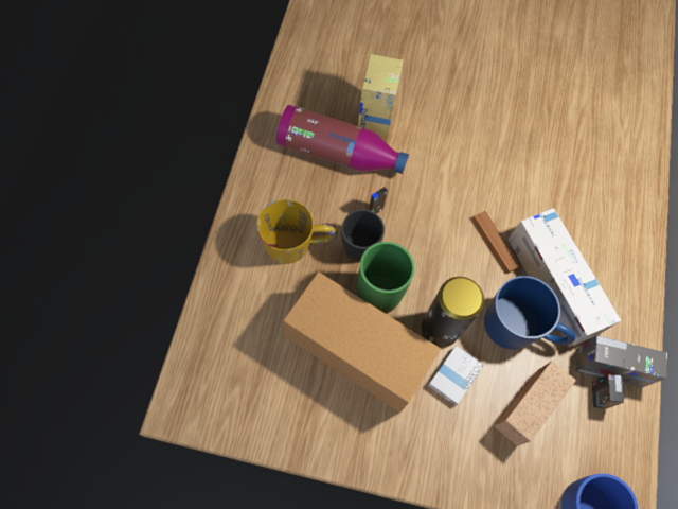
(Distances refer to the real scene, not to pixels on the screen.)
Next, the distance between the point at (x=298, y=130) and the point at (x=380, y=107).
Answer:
roughly 5in
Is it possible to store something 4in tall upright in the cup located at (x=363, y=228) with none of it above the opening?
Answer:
no
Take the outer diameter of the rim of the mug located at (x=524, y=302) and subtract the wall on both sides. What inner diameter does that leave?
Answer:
roughly 3in
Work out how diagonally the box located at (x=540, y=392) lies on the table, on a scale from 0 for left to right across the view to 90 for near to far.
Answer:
roughly 48 deg
